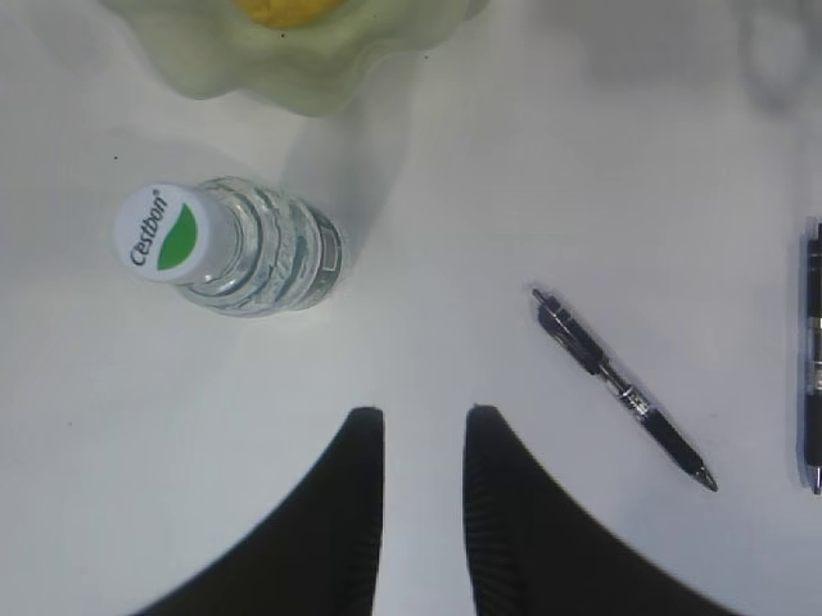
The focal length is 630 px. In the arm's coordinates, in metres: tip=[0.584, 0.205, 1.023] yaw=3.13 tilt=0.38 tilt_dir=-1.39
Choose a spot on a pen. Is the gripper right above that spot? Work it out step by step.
Pen: pixel (558, 321)
Where the gripper would land: (450, 345)
Offset right in the image ≈ 0.061 m
Offset up in the image ≈ 0.015 m
Image right, in the arm's axes = (cos(yaw), sin(yaw)) = (cos(3.13), sin(3.13)) = (-1.000, 0.012)
Image up, in the arm's axes = (-sin(yaw), cos(yaw)) = (-0.012, -1.000)
Move = offset right * image right + offset up * image up = 0.061 * (-1.000, 0.012) + 0.015 * (-0.012, -1.000) = (-0.061, -0.014) m
Target = tip + move = (0.584, 0.205) + (-0.061, -0.014) = (0.523, 0.191) m
Distance to move = sqrt((-0.061)^2 + (-0.014)^2) = 0.063 m
Lined up (within 0.02 m)? 0.063 >= 0.02, so no
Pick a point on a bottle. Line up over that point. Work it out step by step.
Bottle: pixel (247, 249)
Where the gripper would land: (450, 345)
Offset right in the image ≈ -0.069 m
Offset up in the image ≈ 0.045 m
Image right, in the arm's axes = (cos(yaw), sin(yaw)) = (cos(3.13), sin(3.13)) = (-1.000, 0.012)
Image up, in the arm's axes = (-sin(yaw), cos(yaw)) = (-0.012, -1.000)
Move = offset right * image right + offset up * image up = -0.069 * (-1.000, 0.012) + 0.045 * (-0.012, -1.000) = (0.068, -0.046) m
Target = tip + move = (0.584, 0.205) + (0.068, -0.046) = (0.652, 0.159) m
Distance to move = sqrt(0.068^2 + (-0.046)^2) = 0.082 m
Lined up to begin with (within 0.02 m)? 0.082 >= 0.02, so no
